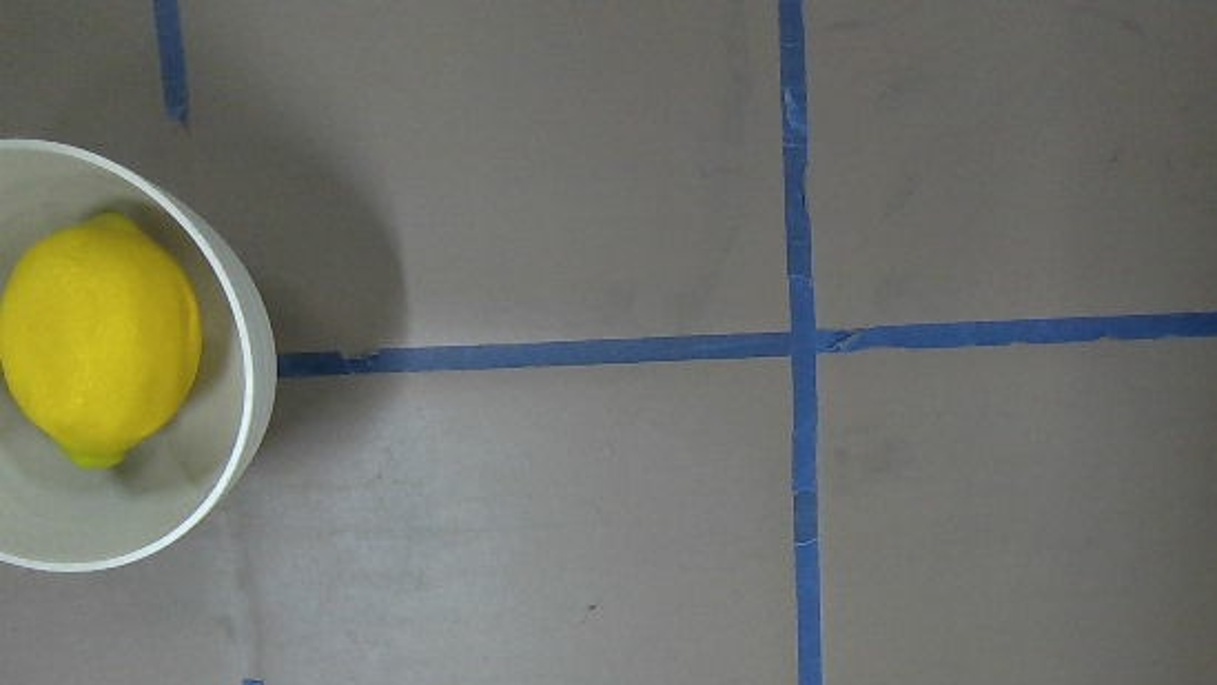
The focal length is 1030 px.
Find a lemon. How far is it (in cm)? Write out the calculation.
Pixel: (100, 338)
Edge pixels: (23, 412), (176, 258)
Apparent size = √((176 - 23)² + (412 - 258)²) = 217 px
Physical size ≈ 7.8 cm
Depth = focal length · physical size / apparent size = 1030 · 7.8 / 217 = 37.0 cm
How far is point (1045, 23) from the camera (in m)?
0.392
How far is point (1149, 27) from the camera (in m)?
0.391
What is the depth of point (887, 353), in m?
0.419
